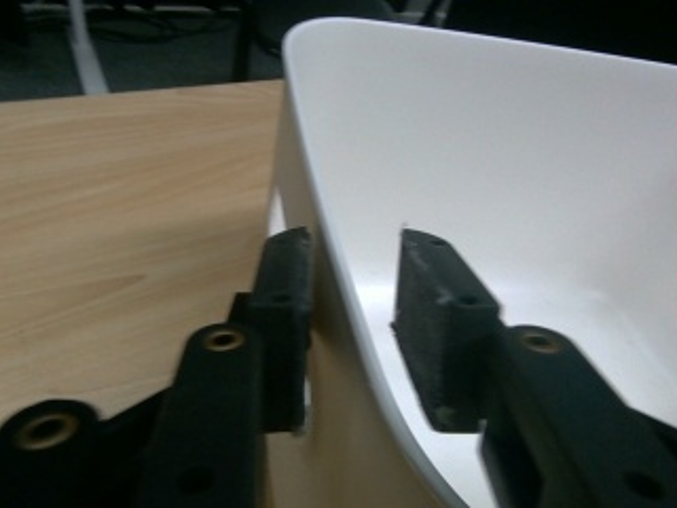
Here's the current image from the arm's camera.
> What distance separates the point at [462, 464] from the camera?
0.207 m.
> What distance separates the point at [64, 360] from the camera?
0.207 m.
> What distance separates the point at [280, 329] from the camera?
0.075 m.
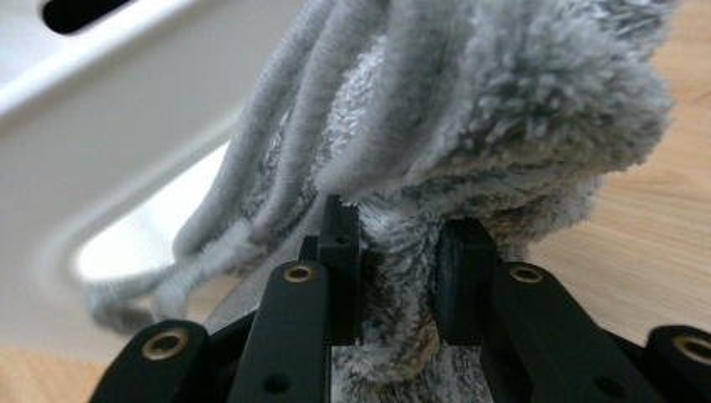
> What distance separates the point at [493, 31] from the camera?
0.060 m.
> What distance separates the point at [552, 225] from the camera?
0.088 m.
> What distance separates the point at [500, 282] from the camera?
0.068 m.
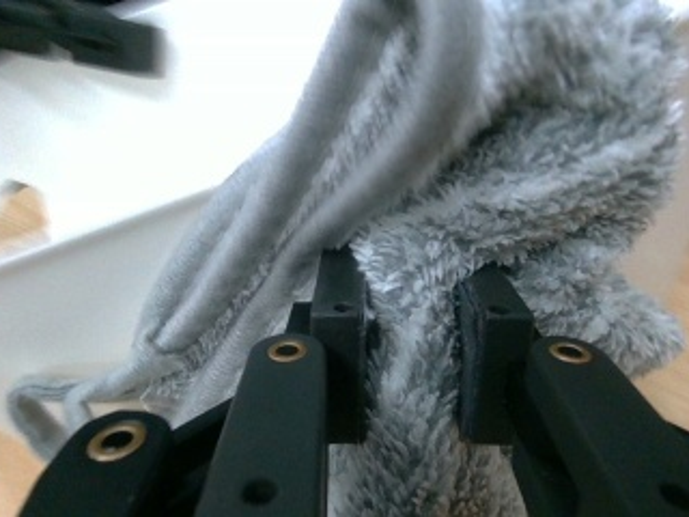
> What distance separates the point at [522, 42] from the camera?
0.076 m.
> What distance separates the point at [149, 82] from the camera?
0.248 m.
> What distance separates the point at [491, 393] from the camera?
0.076 m.
